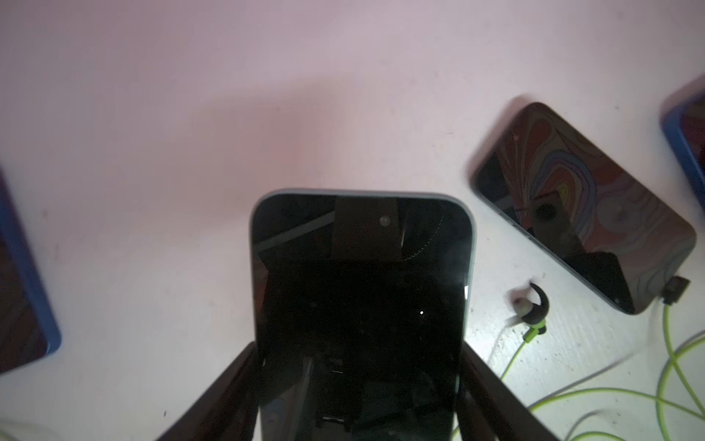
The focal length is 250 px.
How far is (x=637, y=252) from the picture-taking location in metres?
0.169

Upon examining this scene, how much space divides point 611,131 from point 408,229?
199mm

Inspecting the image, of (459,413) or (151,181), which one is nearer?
(459,413)

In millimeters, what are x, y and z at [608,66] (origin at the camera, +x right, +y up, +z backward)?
(180, 99, -173)

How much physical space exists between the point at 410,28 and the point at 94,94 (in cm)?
23.8

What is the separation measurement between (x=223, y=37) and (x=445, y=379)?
9.33 inches

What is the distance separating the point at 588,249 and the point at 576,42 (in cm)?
13.6

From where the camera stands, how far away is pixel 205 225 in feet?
0.599

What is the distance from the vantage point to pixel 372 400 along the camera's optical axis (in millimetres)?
88

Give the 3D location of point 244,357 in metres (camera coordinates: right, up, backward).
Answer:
(-0.037, -0.045, -0.083)

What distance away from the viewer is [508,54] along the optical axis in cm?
17.5

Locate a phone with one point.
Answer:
[358, 267]

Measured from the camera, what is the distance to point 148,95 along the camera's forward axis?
183 mm

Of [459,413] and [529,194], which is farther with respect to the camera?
[529,194]

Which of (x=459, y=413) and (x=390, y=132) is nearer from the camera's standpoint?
(x=459, y=413)

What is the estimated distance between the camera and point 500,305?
0.583 feet

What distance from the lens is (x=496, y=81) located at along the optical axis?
6.90 inches

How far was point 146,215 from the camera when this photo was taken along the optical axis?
0.184 m
